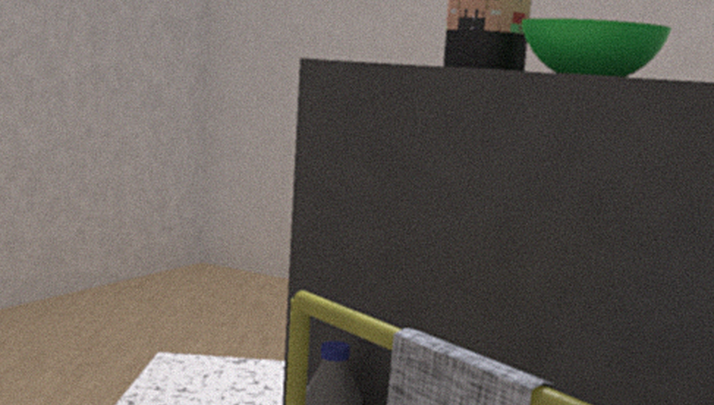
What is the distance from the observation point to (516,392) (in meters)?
0.595

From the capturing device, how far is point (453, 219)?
3.055 feet

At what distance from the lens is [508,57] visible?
98.1 cm

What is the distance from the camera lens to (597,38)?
864 millimetres

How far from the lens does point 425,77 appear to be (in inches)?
36.93

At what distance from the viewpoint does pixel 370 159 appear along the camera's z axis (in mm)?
984

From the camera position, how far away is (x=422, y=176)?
94.8 cm

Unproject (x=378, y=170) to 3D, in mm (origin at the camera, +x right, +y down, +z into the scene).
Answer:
(23, -33, 979)

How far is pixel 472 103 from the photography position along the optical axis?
2.985 ft

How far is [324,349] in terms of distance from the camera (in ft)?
3.191
